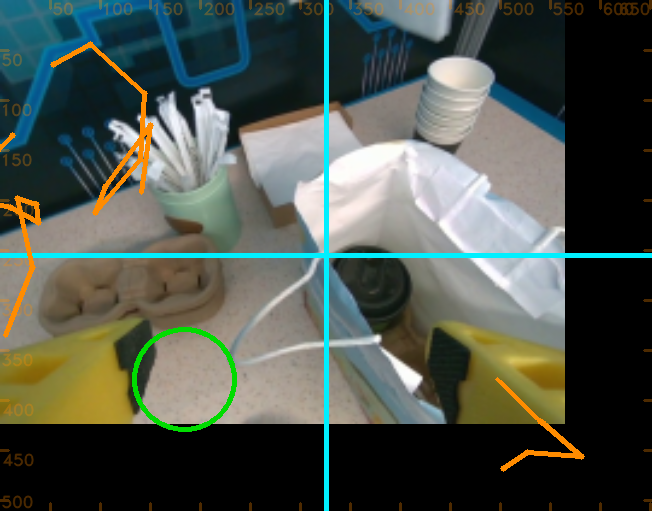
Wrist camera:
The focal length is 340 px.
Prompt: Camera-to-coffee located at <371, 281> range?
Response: Approx. 36.1 centimeters.

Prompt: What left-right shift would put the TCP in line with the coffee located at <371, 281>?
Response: 8.8 centimeters right.

